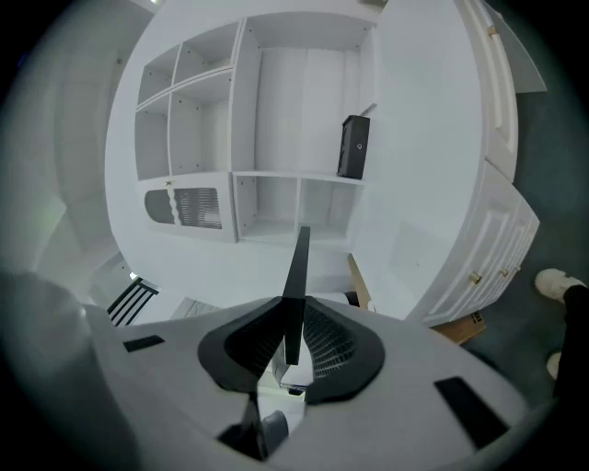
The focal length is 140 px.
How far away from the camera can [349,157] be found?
0.468 m

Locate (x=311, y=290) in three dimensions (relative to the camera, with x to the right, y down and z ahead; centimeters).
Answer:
(12.0, 43.8, 100.1)

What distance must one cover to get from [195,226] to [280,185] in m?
0.450

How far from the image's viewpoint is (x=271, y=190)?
0.690 meters

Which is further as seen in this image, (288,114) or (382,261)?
(288,114)

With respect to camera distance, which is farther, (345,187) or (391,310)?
(345,187)

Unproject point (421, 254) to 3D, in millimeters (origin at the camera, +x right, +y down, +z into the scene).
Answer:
(230, 40, 202)

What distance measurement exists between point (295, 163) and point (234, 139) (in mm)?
307

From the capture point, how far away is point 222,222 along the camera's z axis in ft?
1.702

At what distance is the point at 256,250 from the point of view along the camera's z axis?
870 mm

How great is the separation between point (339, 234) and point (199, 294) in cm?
155.0

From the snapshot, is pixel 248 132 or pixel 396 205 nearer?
pixel 396 205

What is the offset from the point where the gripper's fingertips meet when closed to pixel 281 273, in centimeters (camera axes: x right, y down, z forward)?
(-9.5, 23.6, 83.9)

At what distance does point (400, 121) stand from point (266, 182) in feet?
1.954

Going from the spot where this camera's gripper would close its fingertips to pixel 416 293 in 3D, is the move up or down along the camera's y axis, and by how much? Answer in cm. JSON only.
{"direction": "down", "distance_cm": 6.1}

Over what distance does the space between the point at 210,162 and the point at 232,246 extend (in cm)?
53.8

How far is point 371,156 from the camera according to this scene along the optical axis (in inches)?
16.28

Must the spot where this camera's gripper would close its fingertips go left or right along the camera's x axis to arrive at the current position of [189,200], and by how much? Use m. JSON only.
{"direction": "left", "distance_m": 0.446}

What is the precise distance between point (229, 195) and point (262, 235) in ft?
0.741

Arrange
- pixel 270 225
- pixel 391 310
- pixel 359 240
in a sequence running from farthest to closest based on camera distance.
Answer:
pixel 270 225
pixel 359 240
pixel 391 310

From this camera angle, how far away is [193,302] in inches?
57.82

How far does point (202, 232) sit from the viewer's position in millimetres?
555

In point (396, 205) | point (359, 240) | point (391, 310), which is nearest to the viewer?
point (391, 310)

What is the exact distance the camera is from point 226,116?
520 millimetres

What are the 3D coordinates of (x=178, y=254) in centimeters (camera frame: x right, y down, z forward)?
(-103.8, 19.4, 100.3)

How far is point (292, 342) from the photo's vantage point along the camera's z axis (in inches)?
3.92

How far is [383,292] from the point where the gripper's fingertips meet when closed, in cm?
32.2
